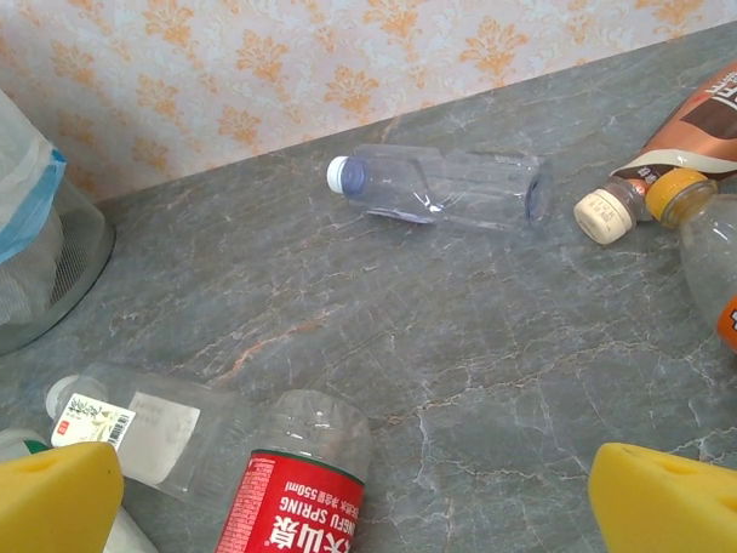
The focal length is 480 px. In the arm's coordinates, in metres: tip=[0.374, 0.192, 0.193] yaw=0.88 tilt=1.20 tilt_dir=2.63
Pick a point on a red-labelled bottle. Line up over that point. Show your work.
Red-labelled bottle: pixel (289, 509)
Where the gripper would land: below the picture
Gap right in the picture ≈ -0.088 m
Gap up in the picture ≈ 0.031 m
Picture right, in the arm's axes = (cos(yaw), sin(yaw)) = (cos(0.88), sin(0.88)) = (0.637, 0.771)
Picture up, in the arm's axes = (-sin(yaw), cos(yaw)) = (-0.771, 0.637)
Move = gap right × picture right + gap up × picture up = -0.088 × (0.637, 0.771) + 0.031 × (-0.771, 0.637) = (-0.080, -0.048) m
Goal = tip + move = (0.374, 0.192) + (-0.080, -0.048) = (0.294, 0.144) m
Distance to move = √((-0.080)² + (-0.048)²) = 0.093 m
Lined up already (within 0.02 m)? 0.093 ≥ 0.02, so no
